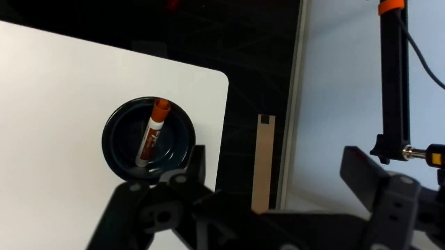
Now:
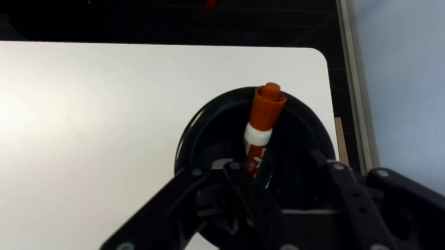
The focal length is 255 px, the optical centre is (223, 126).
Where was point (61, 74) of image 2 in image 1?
[38, 53]
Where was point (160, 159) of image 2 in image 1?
[99, 124]
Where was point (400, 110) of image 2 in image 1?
[318, 121]
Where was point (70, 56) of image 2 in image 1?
[47, 42]
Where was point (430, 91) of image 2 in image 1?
[339, 112]
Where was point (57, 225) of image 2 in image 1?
[21, 152]
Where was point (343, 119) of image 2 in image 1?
[277, 119]
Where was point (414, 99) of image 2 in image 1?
[328, 115]
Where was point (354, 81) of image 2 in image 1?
[293, 88]
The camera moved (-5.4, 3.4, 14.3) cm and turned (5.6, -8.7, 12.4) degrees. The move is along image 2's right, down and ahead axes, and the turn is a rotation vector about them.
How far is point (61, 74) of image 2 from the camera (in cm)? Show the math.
Same point in image 1: (38, 53)
Lens distortion: small
Corrected for the turn = (38, 53) rotated by (-5.6, 8.7, -12.4) degrees = (86, 117)
Disparity in y = 117 − 74 = 43 px
Pixels from centre = 117 − 126 = -9 px
Depth = (focal length × move down − pixels from centre × move ahead) ÷ disparity = (255 × 3.4 − (-9) × 14.3) ÷ 43 = (867 − (-128.7)) ÷ 43 = 995.7 ÷ 43 = 23.2 cm
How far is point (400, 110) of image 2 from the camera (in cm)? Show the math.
Same point in image 1: (318, 121)
Lens distortion: small
Corrected for the turn = (318, 121) rotated by (-5.6, 8.7, -12.4) degrees = (364, 120)
Disparity in x = 364 − 400 = -36 px
Pixels from centre = 364 − 223 = 141 px
Depth = (focal length × move right − pixels from centre × move ahead) ÷ disparity = (255 × (-5.4) − 141 × 14.3) ÷ (-36) = (-1377 − 2016.3) ÷ (-36) = -3393.3 ÷ (-36) = 94.3 cm
